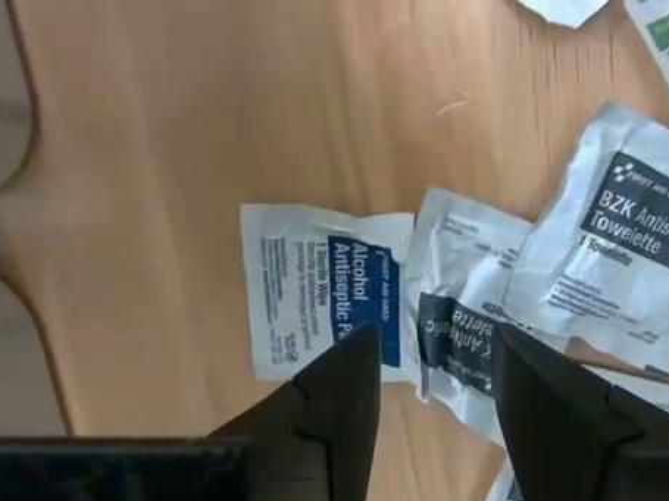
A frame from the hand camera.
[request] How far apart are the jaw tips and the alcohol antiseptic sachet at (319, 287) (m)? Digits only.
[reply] 0.037
